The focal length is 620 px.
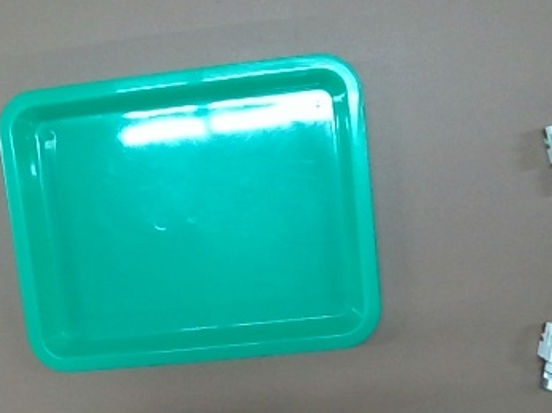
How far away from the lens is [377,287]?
0.561 meters

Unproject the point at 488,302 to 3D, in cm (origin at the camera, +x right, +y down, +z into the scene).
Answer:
(20.0, 9.1, 59.0)

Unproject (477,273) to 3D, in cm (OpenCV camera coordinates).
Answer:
(18.9, 6.4, 59.0)

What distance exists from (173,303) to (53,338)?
0.120m

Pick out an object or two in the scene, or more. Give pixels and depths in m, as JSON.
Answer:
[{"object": "green tray", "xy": [197, 216], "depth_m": 0.587}]

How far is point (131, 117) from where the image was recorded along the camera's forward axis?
23.07 inches

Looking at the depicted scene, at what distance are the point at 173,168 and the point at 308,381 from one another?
0.800 ft

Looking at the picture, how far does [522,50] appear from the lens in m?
0.586

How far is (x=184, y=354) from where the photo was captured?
56.3 centimetres

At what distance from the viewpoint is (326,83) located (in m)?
0.576

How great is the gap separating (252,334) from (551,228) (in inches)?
11.56

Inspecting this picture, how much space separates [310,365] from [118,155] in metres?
0.273

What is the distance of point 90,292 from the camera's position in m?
0.590

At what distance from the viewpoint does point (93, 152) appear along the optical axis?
0.587 metres

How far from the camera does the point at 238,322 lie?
58.9 centimetres
